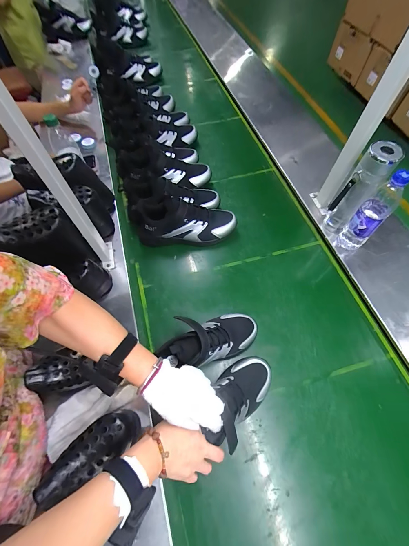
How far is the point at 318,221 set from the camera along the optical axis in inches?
29.74

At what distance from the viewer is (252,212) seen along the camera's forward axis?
0.777m

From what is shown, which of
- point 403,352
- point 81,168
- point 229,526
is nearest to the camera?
point 229,526

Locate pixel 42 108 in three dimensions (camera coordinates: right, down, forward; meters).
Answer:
(-0.603, -0.612, 0.892)

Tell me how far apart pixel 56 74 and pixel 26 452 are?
5.715ft

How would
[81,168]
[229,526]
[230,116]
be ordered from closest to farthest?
[229,526] < [81,168] < [230,116]

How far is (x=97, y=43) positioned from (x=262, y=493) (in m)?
1.838

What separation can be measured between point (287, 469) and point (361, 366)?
0.273m

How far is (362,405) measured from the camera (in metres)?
0.520

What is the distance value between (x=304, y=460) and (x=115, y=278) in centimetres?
57.9

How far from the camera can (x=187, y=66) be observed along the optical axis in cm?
120.8

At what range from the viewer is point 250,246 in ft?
2.402

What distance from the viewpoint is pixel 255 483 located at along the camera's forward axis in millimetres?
463

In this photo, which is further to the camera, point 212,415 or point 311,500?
point 311,500

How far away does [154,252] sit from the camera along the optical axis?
2.324 feet

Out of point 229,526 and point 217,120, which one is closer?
point 229,526

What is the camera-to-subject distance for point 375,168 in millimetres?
526

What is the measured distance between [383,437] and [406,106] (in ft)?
8.789

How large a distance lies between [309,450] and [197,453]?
0.257 m

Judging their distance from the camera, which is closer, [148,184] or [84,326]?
[84,326]

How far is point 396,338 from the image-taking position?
58.2 centimetres

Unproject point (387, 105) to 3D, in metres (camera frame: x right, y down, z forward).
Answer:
(0.390, -0.357, 0.513)

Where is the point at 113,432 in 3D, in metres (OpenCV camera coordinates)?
(-0.150, 0.262, 0.394)
